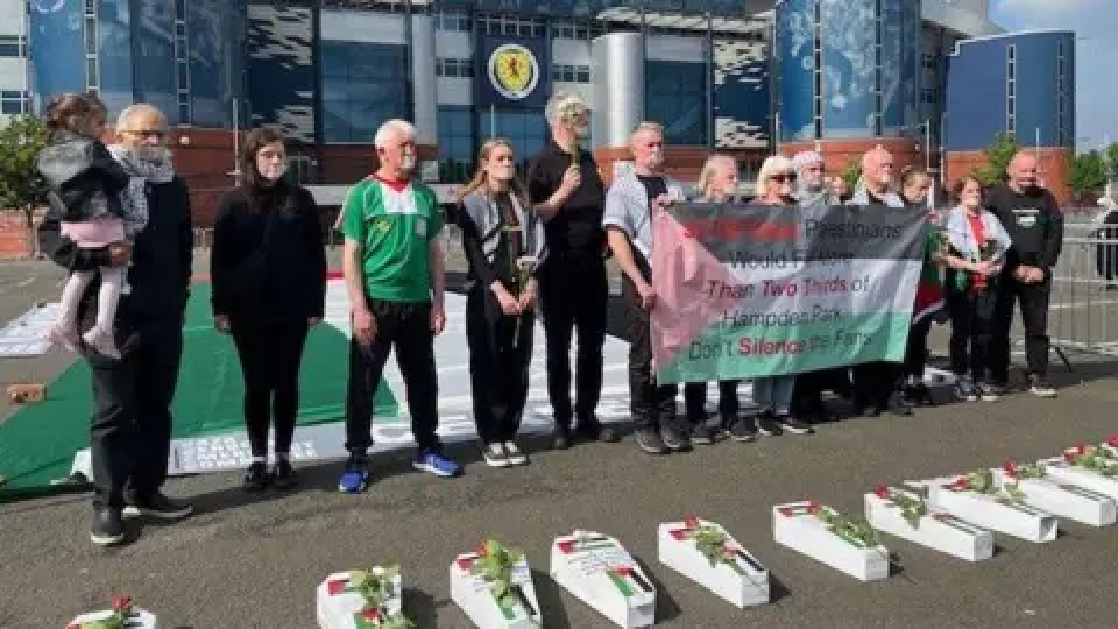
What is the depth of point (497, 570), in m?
3.90
